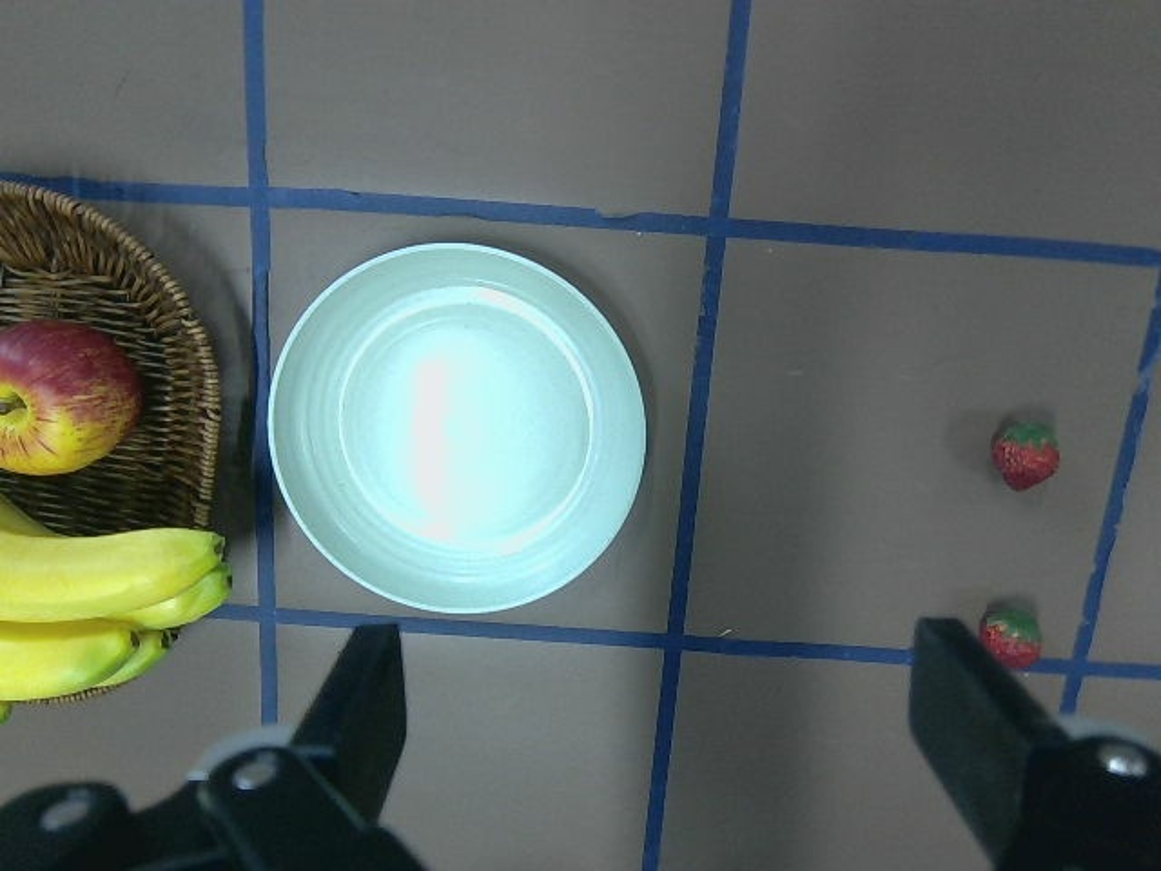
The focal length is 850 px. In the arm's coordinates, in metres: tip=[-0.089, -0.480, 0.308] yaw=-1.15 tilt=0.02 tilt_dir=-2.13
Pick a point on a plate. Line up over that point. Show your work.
Plate: at (454, 427)
Going straight down, the gripper lands at: (625, 386)
Error right in the picture ≈ -0.092 m
Error up in the picture ≈ -0.024 m
Picture right, in the arm's axes = (cos(yaw), sin(yaw)) = (cos(-1.15), sin(-1.15)) = (0.408, -0.913)
Picture up, in the arm's axes = (-sin(yaw), cos(yaw)) = (0.913, 0.408)
Move = error right × picture right + error up × picture up = -0.092 × (0.408, -0.913) + (-0.024) × (0.913, 0.408) = (-0.059, 0.074) m
Target = tip + move = (-0.089, -0.480) + (-0.059, 0.074) = (-0.148, -0.406) m
Distance to move = √((-0.059)² + 0.074²) = 0.095 m
Already lined up (within 0.02 m)? 0.095 ≥ 0.02, so no
